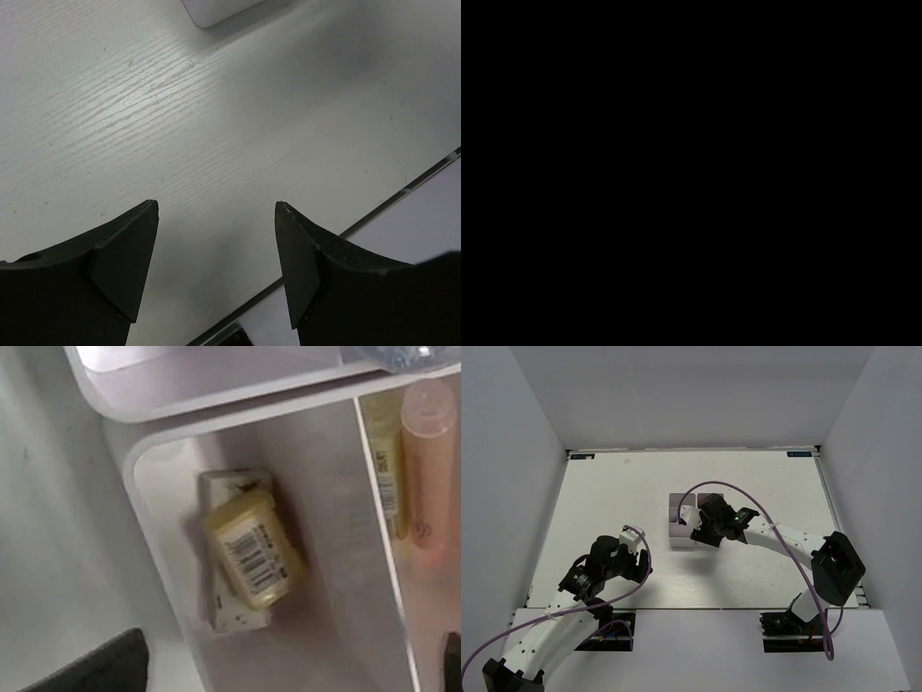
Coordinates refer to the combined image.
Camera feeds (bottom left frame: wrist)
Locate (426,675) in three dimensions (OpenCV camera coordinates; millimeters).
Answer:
(56, 45, 183)

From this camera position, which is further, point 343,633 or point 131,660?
point 343,633

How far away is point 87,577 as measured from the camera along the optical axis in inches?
8.93

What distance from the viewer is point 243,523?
215mm

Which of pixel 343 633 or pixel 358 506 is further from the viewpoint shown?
pixel 343 633

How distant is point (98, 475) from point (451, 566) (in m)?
0.122

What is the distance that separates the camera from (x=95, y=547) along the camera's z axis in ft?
0.736

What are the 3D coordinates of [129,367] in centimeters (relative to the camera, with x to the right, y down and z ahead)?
(-2.9, -4.4, 20.6)

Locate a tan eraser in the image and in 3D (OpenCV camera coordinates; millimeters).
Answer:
(244, 548), at (5, 10, 219)

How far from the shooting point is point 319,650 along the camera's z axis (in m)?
0.211

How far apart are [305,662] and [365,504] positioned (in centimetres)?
7.7

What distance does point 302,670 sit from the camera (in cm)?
20.5

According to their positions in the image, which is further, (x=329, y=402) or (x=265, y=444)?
(x=265, y=444)

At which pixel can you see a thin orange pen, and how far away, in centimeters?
[424, 468], 15.2 centimeters

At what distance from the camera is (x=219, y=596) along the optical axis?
23.2cm

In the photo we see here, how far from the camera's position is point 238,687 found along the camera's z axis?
0.202 m

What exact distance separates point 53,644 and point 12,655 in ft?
0.043

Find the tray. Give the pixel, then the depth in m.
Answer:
[398,629], 0.158 m

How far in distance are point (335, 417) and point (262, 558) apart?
0.268 feet

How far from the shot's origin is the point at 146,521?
15.6cm
